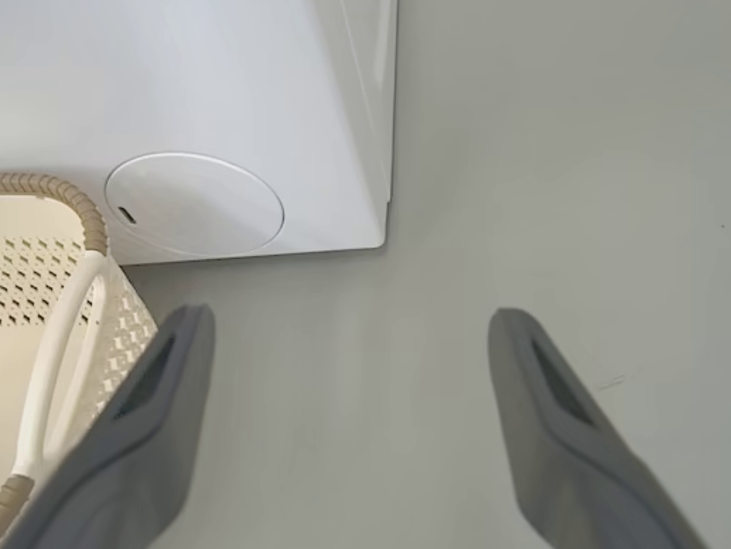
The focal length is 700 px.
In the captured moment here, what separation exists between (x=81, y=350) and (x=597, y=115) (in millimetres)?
357

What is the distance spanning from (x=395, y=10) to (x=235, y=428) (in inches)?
12.81

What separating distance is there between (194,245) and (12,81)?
0.493 ft

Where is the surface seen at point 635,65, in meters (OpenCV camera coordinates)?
(0.192, -0.148, 0.491)

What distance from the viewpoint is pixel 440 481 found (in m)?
0.370

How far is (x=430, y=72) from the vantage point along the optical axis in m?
0.524

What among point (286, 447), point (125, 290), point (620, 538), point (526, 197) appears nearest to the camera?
point (620, 538)

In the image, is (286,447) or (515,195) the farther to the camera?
(515,195)

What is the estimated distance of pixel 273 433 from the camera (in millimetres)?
401

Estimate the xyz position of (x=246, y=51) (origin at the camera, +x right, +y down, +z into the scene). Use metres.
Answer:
(-0.051, -0.097, 0.295)

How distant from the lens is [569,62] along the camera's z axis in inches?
19.87

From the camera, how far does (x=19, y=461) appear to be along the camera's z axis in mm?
265

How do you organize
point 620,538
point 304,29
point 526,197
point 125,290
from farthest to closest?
point 526,197 → point 125,290 → point 304,29 → point 620,538

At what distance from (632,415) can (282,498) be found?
0.614 ft

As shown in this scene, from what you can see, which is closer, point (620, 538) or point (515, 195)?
point (620, 538)

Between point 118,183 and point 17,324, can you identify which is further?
point 17,324

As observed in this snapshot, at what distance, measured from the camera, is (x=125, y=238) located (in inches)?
16.70

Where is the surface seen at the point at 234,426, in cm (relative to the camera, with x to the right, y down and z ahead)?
(-7.5, 8.7, 40.7)

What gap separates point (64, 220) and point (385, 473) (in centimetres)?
21.8

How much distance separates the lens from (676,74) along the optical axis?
48.0 cm

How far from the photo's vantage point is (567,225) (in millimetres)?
433

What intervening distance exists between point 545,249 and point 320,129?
0.551ft

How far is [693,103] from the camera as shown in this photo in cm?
46.3
